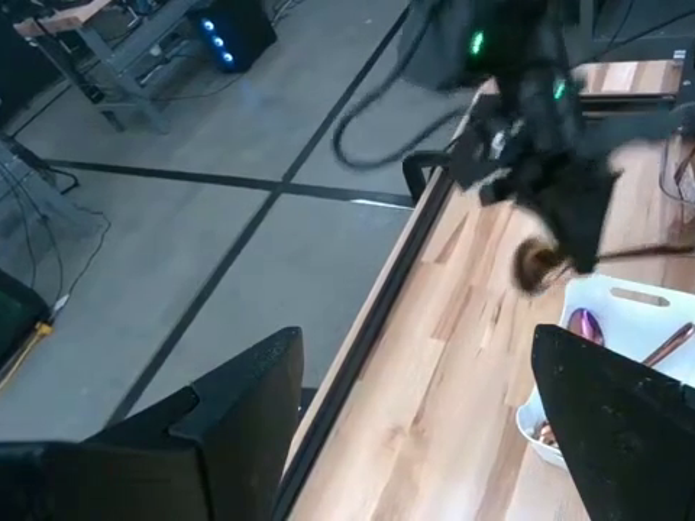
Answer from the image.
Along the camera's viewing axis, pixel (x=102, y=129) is 157 in out.
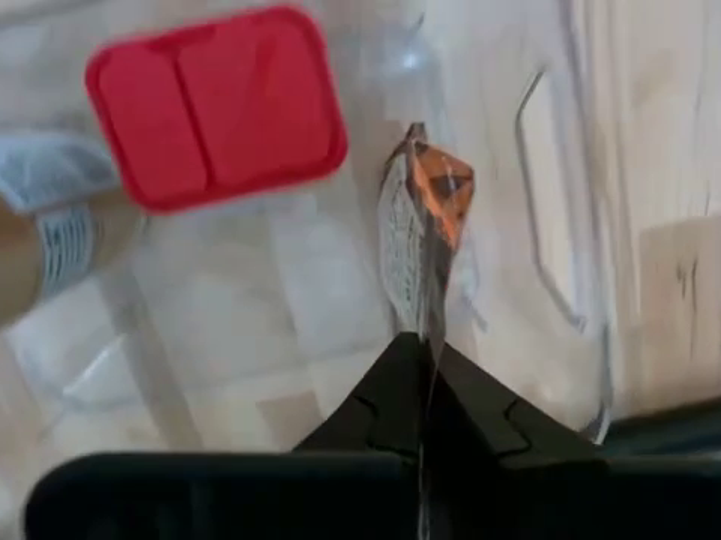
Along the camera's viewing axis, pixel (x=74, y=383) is 10 in out.
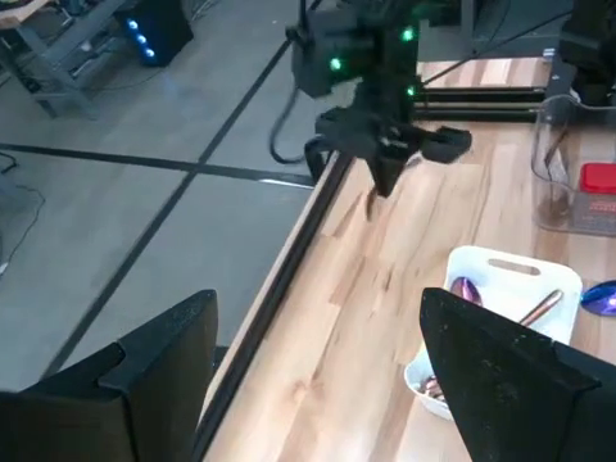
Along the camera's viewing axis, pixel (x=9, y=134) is 144 in out.
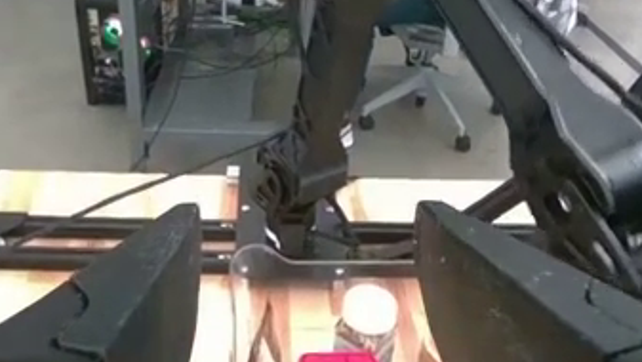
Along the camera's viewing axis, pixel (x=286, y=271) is 27 in out.
